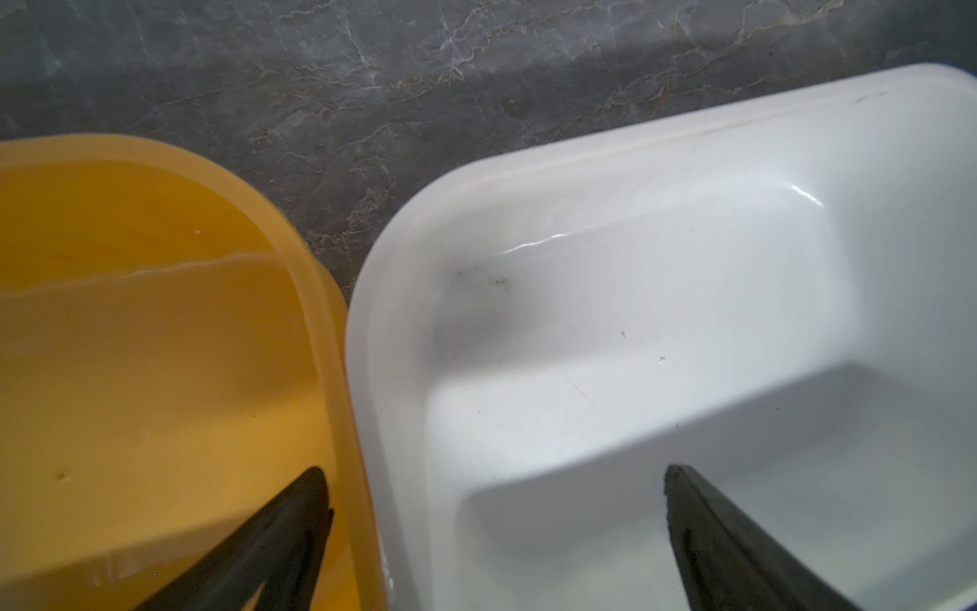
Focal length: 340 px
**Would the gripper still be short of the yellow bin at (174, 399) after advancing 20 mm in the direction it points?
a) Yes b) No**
a)

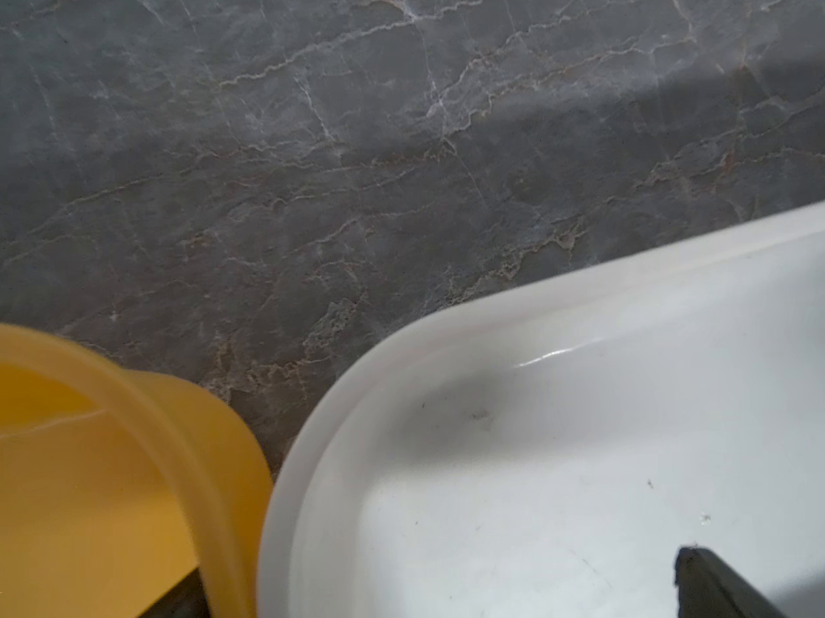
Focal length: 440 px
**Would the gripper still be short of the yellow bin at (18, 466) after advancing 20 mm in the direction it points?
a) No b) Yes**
b)

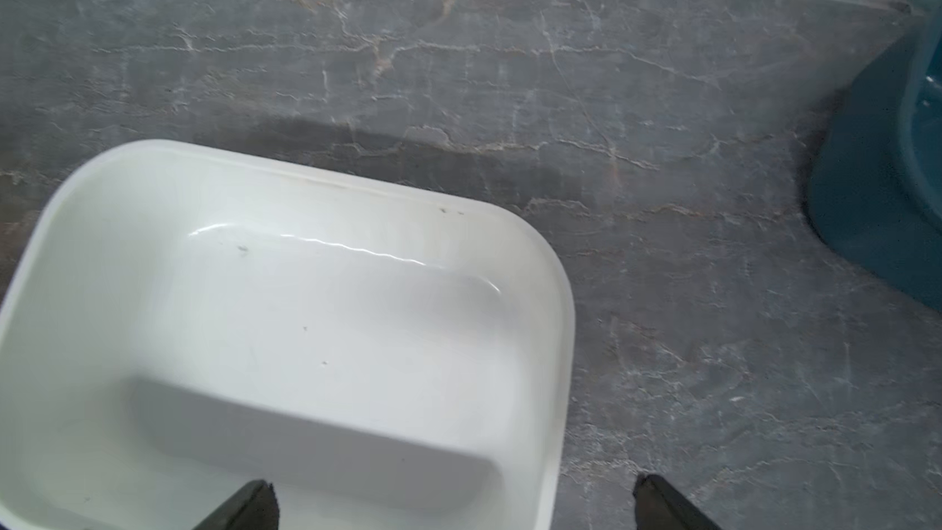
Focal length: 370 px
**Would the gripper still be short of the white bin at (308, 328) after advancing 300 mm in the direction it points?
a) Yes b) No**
b)

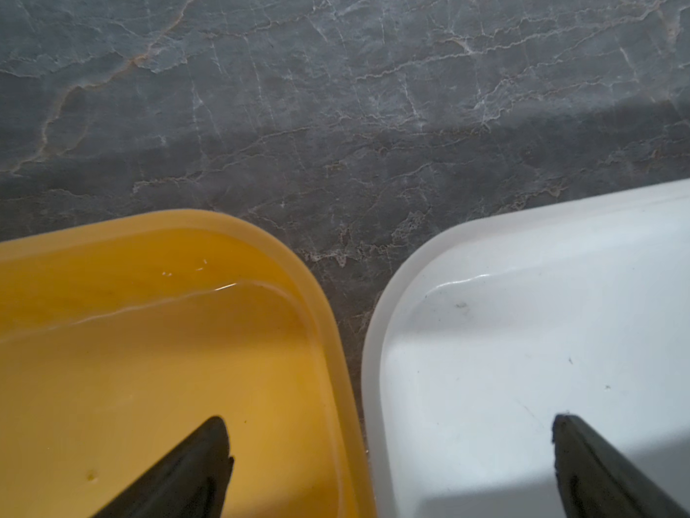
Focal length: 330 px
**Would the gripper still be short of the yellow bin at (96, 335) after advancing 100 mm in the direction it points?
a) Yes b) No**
b)

